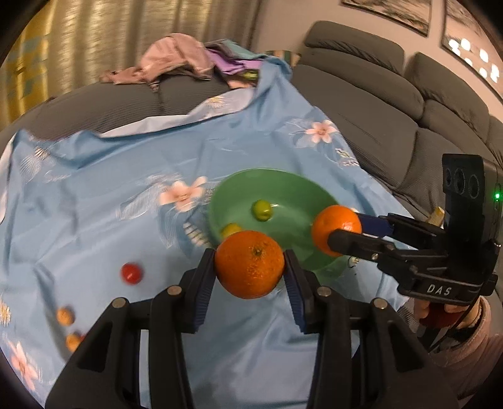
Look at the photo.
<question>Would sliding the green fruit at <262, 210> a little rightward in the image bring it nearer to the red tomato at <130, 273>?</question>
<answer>no</answer>
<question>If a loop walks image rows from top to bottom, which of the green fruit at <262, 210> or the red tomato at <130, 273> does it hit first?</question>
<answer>the green fruit</answer>
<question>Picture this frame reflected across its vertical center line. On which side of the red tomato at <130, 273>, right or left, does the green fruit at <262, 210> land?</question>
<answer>left</answer>
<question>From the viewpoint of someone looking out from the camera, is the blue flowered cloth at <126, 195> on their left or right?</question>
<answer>left</answer>
